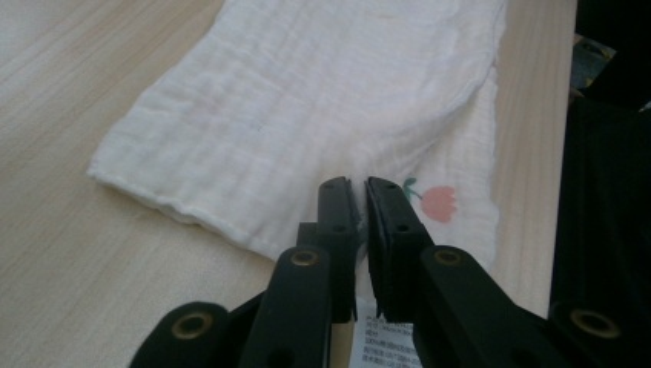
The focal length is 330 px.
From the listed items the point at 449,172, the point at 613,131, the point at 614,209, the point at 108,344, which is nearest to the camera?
the point at 108,344

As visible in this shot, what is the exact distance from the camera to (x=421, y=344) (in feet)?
0.23

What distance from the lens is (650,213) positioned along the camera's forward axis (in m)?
0.20

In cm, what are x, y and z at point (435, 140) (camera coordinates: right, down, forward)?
(5.0, -2.0, 15.2)

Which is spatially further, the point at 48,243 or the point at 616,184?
the point at 616,184

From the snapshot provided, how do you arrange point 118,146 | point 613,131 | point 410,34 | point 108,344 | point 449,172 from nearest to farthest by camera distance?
1. point 108,344
2. point 118,146
3. point 449,172
4. point 410,34
5. point 613,131

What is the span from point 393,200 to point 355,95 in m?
0.08

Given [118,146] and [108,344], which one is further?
[118,146]

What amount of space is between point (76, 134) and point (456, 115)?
16.1 cm

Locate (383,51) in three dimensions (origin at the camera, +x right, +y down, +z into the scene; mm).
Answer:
(30, -69, 173)

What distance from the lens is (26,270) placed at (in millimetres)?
101

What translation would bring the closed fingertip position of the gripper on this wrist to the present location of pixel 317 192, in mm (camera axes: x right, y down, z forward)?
(-13, -5, 1)

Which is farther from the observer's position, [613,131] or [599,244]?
[613,131]

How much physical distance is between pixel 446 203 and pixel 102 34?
165 mm

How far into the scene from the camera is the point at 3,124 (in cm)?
11.7

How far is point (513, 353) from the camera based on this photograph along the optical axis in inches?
1.81

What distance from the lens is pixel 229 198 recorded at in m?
0.12

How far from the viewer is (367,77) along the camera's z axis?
16.2cm

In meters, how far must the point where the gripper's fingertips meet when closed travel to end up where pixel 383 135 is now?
0.03

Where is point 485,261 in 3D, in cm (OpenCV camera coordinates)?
(6.5, 3.1, 13.5)

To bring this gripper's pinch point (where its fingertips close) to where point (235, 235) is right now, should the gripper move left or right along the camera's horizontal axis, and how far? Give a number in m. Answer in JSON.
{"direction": "left", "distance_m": 0.041}

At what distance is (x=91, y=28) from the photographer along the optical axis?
143 mm

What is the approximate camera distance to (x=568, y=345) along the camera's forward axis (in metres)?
0.05

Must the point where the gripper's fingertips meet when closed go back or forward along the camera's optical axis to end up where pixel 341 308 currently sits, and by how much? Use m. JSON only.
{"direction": "back", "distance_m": 0.038}

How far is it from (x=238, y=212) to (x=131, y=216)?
3.6 centimetres
